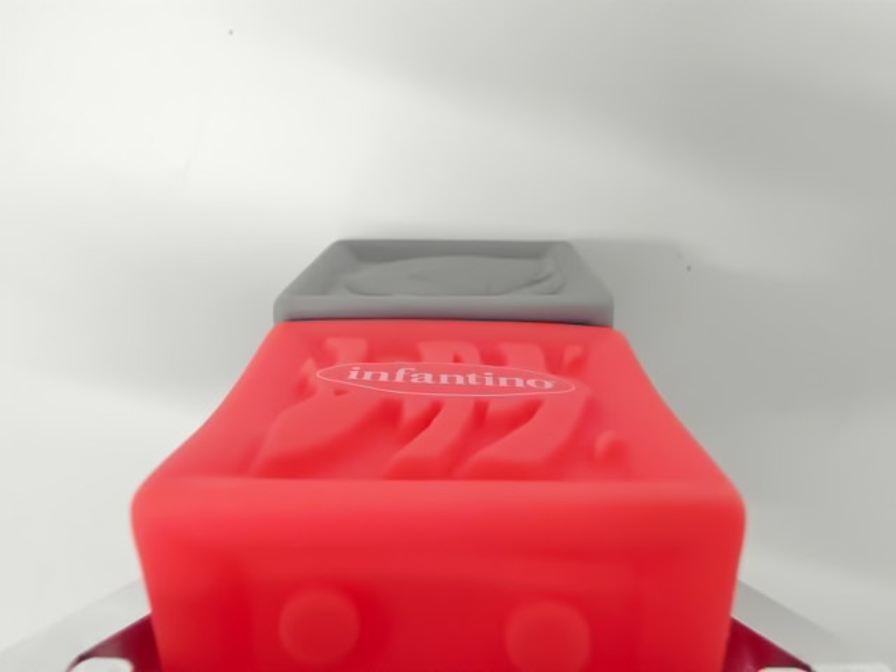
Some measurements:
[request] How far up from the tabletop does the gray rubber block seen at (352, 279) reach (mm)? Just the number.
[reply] 53
